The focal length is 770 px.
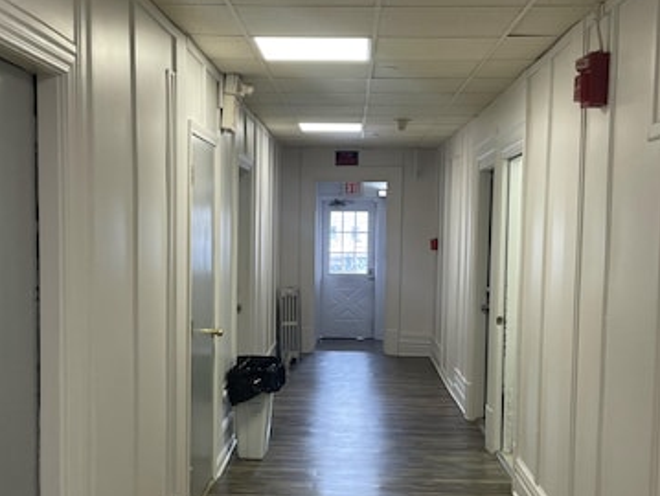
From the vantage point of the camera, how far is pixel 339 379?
8.00 metres

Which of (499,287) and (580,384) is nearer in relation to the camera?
(580,384)

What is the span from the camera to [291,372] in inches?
328

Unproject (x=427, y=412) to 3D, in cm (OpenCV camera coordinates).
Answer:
(84, 143, 657)

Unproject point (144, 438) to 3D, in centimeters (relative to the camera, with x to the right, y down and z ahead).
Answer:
(-77, 79, 312)

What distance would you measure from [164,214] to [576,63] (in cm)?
188

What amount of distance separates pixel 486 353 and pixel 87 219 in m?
4.54

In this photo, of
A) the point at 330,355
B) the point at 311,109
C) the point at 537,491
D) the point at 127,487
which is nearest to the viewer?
the point at 127,487

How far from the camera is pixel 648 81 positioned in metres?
2.67

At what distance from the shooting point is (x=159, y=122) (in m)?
3.37

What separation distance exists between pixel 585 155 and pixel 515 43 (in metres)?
0.83

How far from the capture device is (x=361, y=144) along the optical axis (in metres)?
9.14

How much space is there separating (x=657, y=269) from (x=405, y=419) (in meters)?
4.06

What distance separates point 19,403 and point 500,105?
420 centimetres

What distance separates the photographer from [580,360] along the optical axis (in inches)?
133

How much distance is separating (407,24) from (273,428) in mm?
3480

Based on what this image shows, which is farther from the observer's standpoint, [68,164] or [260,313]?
[260,313]

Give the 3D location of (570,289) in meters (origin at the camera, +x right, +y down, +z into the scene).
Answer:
(1.10, 0.19, 3.51)

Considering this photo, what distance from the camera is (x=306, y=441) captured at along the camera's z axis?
5.60 metres

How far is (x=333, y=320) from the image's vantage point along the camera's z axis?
11.2 meters

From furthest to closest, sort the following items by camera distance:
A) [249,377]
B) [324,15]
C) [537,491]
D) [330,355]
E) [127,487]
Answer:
1. [330,355]
2. [249,377]
3. [537,491]
4. [324,15]
5. [127,487]

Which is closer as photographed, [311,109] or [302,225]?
[311,109]

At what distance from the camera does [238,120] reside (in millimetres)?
5262
